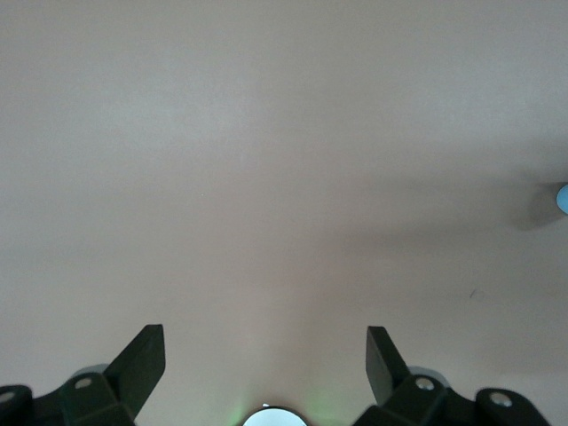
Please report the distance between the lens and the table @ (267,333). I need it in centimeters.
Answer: 67.0 cm
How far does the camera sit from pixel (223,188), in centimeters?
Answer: 61.1 cm
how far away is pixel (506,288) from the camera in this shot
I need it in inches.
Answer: 25.0 in
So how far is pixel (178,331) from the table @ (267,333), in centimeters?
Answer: 17.5 cm
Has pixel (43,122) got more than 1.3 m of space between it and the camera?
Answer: nope
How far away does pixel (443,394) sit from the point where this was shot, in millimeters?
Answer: 100 mm
